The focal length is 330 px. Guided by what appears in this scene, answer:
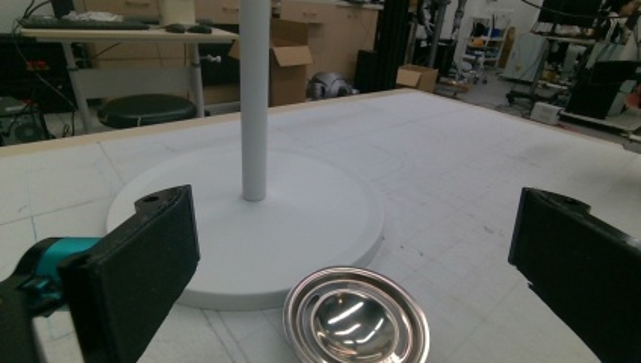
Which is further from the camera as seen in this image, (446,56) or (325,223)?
(446,56)

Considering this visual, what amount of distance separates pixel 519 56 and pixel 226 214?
5181 millimetres

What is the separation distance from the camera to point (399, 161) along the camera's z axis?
0.38m

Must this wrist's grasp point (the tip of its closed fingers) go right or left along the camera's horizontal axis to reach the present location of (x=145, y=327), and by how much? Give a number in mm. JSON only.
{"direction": "left", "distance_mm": 44}

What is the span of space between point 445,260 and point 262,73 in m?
0.18

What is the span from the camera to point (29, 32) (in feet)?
3.89

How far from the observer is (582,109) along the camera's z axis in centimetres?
298.9

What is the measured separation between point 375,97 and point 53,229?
54.8 cm

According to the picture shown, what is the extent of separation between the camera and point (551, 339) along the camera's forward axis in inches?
7.05

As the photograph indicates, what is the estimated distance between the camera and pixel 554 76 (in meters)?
3.92

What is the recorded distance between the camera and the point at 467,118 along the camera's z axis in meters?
0.56

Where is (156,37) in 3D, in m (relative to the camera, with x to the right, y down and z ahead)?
(-0.674, -0.593, 1.338)

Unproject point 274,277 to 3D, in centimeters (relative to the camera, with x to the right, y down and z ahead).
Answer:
(-2.7, 5.6, 19.0)

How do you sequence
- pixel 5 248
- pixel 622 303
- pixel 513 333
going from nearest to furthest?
pixel 622 303 → pixel 513 333 → pixel 5 248

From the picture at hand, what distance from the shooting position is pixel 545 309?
19.7 cm

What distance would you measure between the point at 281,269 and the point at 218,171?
13.9 centimetres

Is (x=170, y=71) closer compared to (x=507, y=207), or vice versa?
(x=507, y=207)

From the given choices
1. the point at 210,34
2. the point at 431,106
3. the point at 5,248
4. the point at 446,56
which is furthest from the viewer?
the point at 446,56

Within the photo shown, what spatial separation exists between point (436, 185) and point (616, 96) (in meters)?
3.58

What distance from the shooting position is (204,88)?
261.8cm

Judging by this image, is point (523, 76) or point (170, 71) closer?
point (170, 71)

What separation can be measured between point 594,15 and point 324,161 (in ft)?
11.96

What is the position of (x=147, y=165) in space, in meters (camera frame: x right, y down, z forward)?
(-0.170, -0.016, 0.322)

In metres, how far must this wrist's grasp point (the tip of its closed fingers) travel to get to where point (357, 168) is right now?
0.24

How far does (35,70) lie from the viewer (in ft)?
6.54

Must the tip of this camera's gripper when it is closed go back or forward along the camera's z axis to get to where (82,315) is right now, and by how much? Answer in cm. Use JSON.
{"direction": "back", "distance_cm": 6.3}

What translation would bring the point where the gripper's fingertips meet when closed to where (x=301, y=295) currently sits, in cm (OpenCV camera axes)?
(-2.0, 5.4, 6.4)
